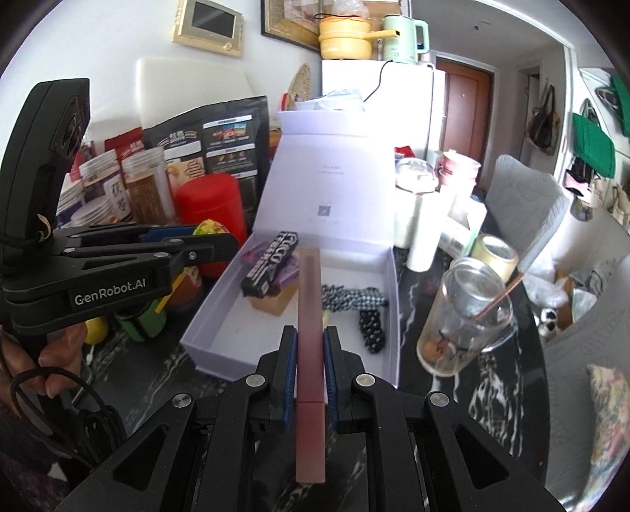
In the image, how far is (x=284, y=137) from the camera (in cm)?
43.7

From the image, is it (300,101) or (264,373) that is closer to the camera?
(264,373)

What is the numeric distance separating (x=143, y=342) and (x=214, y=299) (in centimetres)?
13.8

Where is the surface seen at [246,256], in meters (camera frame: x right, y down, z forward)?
(-0.091, -0.017, 0.340)

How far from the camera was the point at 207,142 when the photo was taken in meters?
0.35

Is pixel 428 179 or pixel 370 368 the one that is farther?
pixel 428 179

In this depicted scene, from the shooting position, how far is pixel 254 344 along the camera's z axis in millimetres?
288

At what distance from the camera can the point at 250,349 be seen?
282 mm

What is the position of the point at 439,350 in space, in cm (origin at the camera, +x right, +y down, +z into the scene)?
(13.7, 8.6, 22.0)

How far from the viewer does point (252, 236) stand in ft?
1.25

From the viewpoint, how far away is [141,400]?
0.21 meters

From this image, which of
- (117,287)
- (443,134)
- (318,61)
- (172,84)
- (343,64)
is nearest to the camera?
(117,287)

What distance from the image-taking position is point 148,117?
32.5 centimetres

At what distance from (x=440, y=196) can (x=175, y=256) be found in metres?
0.37

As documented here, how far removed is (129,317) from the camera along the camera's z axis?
246 mm

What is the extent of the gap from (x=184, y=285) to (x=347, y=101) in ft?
1.79

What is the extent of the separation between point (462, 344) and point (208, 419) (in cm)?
22.4

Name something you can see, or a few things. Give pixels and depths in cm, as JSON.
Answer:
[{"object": "white box", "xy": [221, 307], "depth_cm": 30.7}, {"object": "long pink stick", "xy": [310, 315], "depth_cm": 12.4}]
